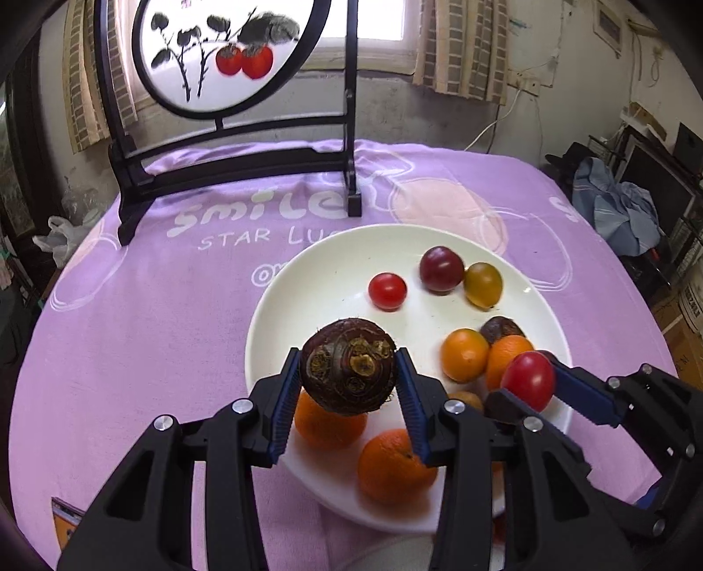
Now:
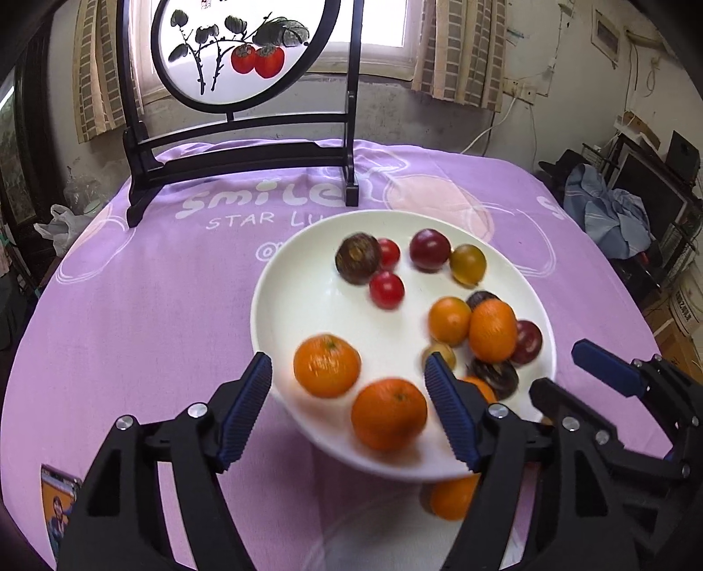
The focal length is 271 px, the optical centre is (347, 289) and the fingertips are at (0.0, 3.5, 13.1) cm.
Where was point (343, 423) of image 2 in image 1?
[349, 472]
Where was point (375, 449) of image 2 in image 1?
[382, 504]
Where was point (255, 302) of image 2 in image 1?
[251, 337]
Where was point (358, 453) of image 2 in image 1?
[365, 509]
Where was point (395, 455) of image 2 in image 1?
[403, 507]
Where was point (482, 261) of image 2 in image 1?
[498, 281]
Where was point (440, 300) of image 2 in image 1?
[453, 333]
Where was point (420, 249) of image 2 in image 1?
[431, 270]
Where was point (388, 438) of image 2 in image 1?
[396, 492]
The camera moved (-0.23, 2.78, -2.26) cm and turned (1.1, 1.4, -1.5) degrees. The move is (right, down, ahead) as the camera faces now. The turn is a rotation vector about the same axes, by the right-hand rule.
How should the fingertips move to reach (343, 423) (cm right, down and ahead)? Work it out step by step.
Same point in image 1: (349, 472)
Lens distortion: too large to triangulate
Estimated depth ≈ 15.6 cm
Right of the camera ≈ -0.2 cm
Down from the camera ≈ 8.5 cm
From the fingertips = (right, down, depth) - fingertips = (-0.2, 8.5, 15.6) - (0.0, 3.5, 13.1) = (-0.2, 5.0, 2.5) cm
Would the fingertips close on that exact spot? no
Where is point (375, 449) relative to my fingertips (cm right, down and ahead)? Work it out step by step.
Same point in image 1: (382, 504)
Lens distortion: too large to triangulate
Estimated depth ≈ 13.6 cm
Right of the camera ≈ 1.6 cm
Down from the camera ≈ 9.3 cm
From the fingertips = (right, down, depth) - fingertips = (1.6, 9.3, 13.6) - (0.0, 3.5, 13.1) = (1.6, 5.8, 0.5) cm
Would the fingertips close on that exact spot? no
